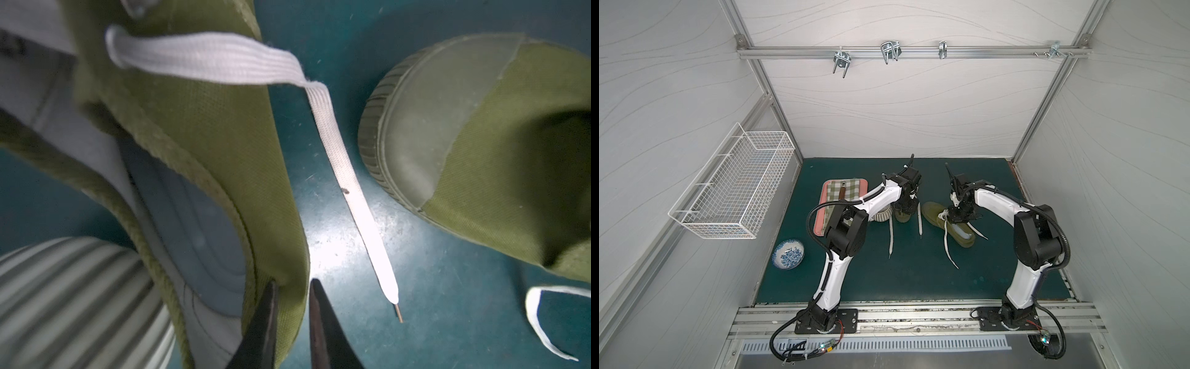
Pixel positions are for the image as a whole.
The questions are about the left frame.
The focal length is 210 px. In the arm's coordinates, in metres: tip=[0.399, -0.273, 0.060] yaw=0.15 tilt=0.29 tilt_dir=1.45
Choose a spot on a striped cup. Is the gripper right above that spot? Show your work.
Striped cup: at (74, 303)
Going straight down, the gripper lands at: (292, 289)
Offset right in the image ~ -0.087 m
Offset up in the image ~ 0.007 m, after correcting for the viewing angle (in raw pixels, the point is below the landing spot)
Image right, in the arm's axes = (cos(yaw), sin(yaw)) = (cos(0.15), sin(0.15)) = (0.989, 0.149)
Image up, in the arm's axes = (-sin(yaw), cos(yaw)) = (-0.149, 0.989)
Move = offset right * image right + offset up * image up = -0.087 * (0.989, 0.149) + 0.007 * (-0.149, 0.989) = (-0.087, -0.006) m
Target = tip + move = (0.399, -0.273) + (-0.087, -0.006) = (0.312, -0.279) m
Length of the move = sqrt((-0.087)**2 + (-0.006)**2) = 0.087 m
Lined up (within 0.02 m)? 0.087 >= 0.02, so no
